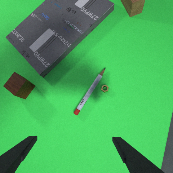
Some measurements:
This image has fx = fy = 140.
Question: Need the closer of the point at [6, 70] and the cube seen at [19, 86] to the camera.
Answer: I'd say the cube seen at [19, 86].

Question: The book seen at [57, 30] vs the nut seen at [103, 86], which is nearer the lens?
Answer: The nut is the nearer one.

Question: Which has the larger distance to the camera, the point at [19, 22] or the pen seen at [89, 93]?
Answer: The point at [19, 22] is deeper.

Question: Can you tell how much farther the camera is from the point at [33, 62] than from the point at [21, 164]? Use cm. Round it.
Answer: The gap is 4 cm.

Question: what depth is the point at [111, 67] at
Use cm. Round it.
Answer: Around 28 cm.

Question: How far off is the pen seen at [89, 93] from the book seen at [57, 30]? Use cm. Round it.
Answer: Around 17 cm.

